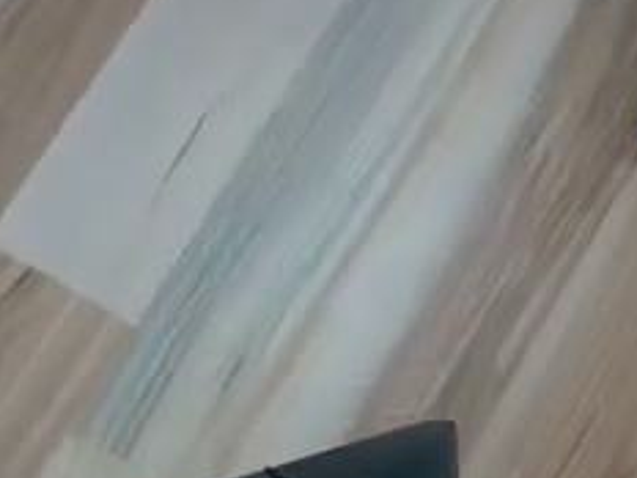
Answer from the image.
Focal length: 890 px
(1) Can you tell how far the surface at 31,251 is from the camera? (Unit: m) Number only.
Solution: 0.244
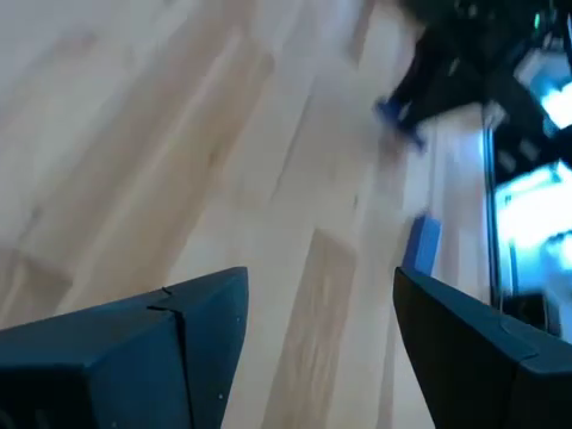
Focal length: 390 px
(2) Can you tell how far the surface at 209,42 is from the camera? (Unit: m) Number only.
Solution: 0.324
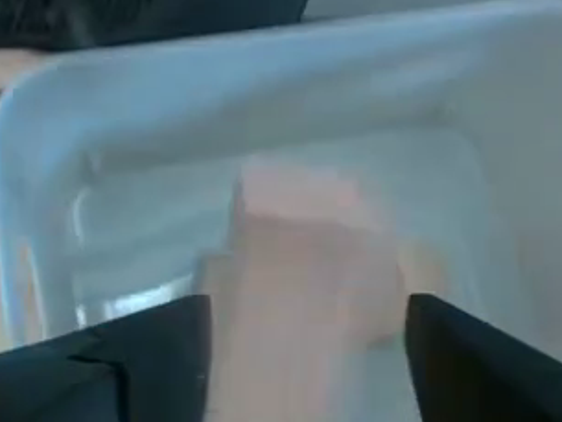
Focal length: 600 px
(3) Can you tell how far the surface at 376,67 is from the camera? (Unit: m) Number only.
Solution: 0.209
